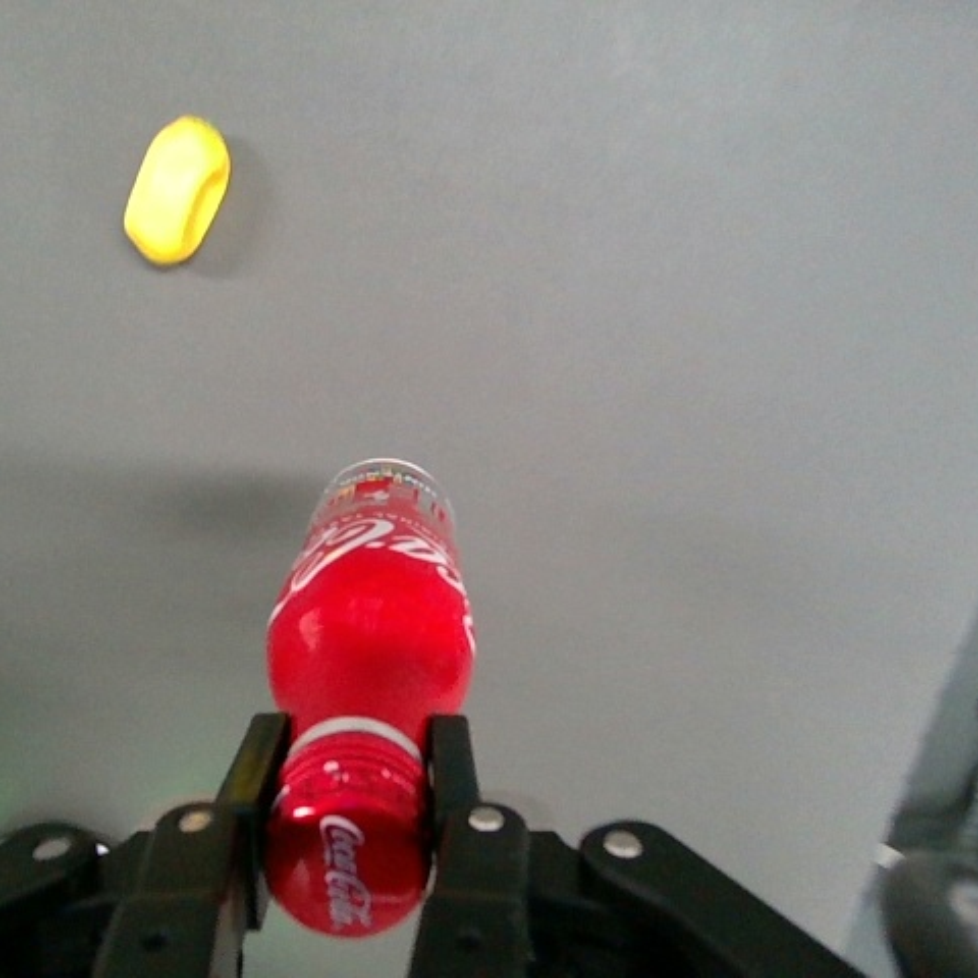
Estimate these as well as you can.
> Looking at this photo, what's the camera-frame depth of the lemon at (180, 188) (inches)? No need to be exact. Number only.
17
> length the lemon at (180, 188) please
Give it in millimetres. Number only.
85
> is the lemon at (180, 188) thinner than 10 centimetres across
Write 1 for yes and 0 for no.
1
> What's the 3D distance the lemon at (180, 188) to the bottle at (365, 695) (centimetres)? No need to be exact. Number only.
37
